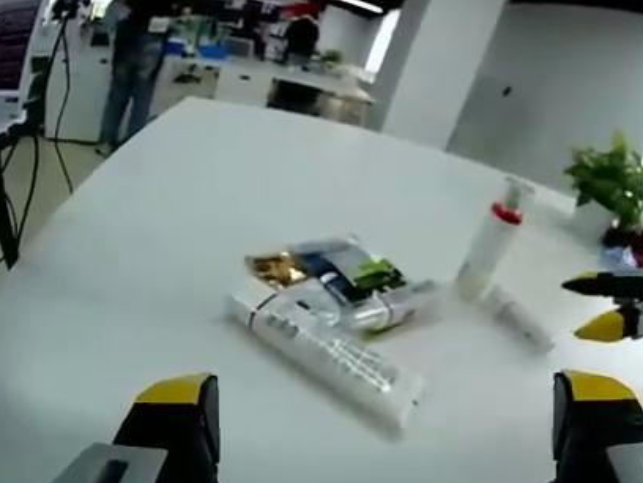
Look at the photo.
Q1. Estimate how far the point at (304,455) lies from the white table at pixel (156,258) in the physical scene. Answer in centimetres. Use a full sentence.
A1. The white table at pixel (156,258) and the point at (304,455) are 24.9 cm apart.

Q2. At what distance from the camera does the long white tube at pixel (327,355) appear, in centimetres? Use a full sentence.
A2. Seen from the camera, the long white tube at pixel (327,355) lies at a depth of 25.7 cm.

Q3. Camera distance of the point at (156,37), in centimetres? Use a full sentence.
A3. The point at (156,37) sits 168.5 cm from the camera.

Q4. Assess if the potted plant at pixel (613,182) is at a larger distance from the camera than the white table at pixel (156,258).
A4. Yes

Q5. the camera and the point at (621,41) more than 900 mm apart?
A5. Yes

